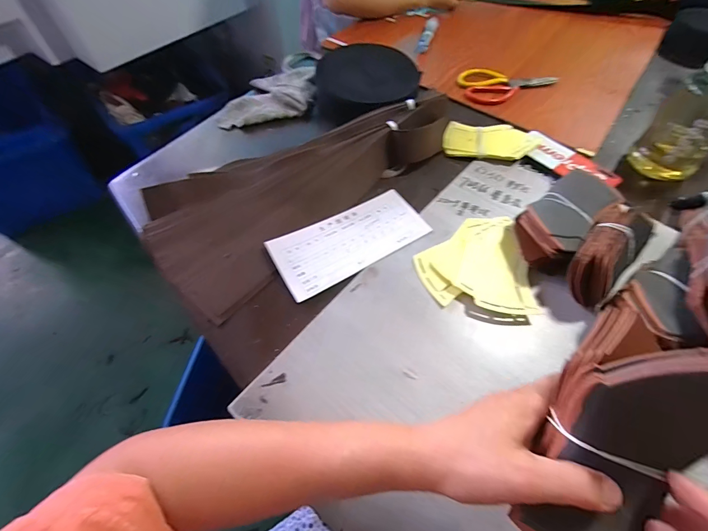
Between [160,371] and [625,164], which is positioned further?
[160,371]

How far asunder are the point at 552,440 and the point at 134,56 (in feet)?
5.489

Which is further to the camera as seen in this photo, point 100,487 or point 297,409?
point 297,409

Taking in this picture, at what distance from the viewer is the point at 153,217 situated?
0.472 m

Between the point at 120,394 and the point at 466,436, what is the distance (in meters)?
1.342

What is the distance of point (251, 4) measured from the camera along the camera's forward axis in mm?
1403

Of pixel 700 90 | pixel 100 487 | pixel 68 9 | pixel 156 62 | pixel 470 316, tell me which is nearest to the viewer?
pixel 100 487

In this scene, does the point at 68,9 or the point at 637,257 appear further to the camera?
the point at 68,9

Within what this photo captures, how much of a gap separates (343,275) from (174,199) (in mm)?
274

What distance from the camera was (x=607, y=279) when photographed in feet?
1.179

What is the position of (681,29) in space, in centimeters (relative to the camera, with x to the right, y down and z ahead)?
(89.5, -64.4, 90.2)

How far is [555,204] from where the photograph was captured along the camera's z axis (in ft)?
1.450

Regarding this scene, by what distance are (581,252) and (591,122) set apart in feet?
1.321

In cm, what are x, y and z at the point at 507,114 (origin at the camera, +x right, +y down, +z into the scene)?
(28.9, -28.5, 62.4)

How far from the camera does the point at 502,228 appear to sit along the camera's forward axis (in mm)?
451

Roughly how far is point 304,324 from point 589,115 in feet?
2.187

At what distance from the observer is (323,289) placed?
40.8 centimetres

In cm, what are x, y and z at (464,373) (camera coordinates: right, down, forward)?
(12.0, 11.8, 36.0)

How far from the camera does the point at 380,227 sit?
0.463 m

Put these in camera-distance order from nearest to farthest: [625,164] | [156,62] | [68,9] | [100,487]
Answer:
[100,487], [625,164], [68,9], [156,62]

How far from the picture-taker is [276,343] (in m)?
0.375

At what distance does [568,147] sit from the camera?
1.846 feet

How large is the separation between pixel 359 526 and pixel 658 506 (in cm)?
21.4
